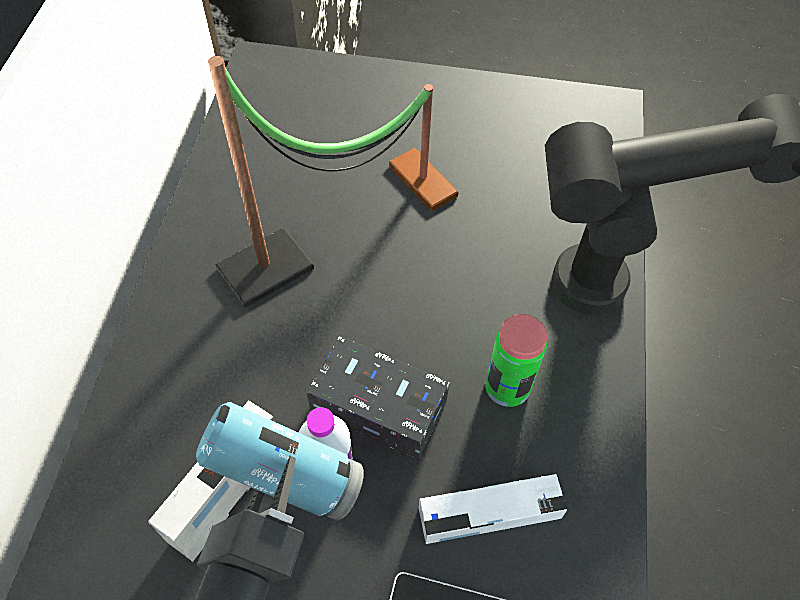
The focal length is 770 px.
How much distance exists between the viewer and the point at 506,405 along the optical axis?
1.031m

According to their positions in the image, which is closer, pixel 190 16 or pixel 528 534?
pixel 528 534

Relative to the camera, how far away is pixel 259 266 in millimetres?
1138

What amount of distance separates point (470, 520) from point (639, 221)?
41.8 cm

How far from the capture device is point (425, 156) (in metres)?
1.188

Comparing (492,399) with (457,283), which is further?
(457,283)

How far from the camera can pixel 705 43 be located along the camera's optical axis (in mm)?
2433

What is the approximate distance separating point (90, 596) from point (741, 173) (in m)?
1.946

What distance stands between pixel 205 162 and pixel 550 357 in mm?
643

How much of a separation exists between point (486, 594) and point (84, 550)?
48.9 centimetres

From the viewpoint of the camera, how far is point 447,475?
0.988 m

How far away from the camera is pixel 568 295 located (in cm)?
110.1

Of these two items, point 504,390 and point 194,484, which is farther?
point 504,390

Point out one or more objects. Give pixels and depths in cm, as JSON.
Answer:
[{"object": "jar", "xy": [266, 458], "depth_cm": 70.5}]

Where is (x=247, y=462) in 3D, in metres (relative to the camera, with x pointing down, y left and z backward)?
(0.149, 0.140, -0.701)

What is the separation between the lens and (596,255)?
3.398ft

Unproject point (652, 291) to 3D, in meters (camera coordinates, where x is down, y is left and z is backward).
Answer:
(-0.021, -0.637, -1.933)

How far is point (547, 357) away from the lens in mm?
1081
